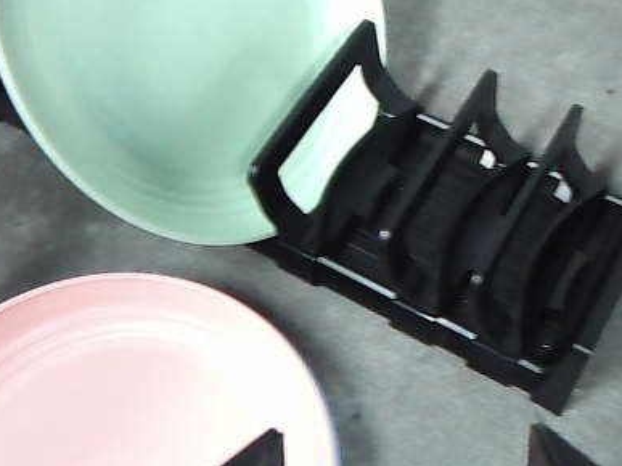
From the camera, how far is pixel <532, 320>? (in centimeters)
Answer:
32.5
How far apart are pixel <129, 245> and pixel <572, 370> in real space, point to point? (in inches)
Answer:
9.6
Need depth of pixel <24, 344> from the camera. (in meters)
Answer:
0.354
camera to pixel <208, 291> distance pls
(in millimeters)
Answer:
342
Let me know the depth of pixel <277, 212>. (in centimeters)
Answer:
34.9
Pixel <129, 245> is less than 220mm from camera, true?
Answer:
no
